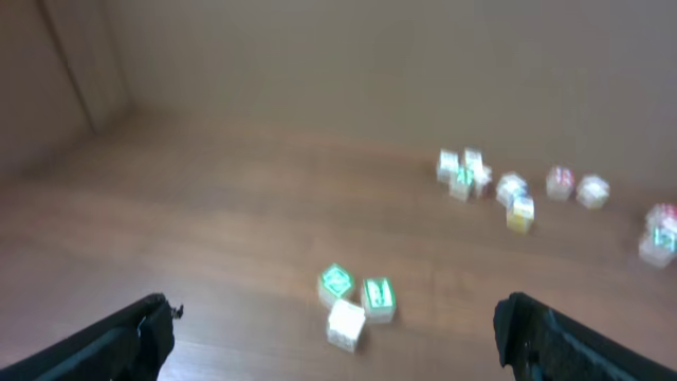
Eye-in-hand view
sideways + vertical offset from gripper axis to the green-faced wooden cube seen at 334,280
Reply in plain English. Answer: The sideways and vertical offset from the gripper's axis to the green-faced wooden cube seen at 334,280 is 5 mm to the left and 182 mm down.
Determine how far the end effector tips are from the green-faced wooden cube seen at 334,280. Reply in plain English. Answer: The gap from the gripper tips to the green-faced wooden cube seen at 334,280 is around 289 mm.
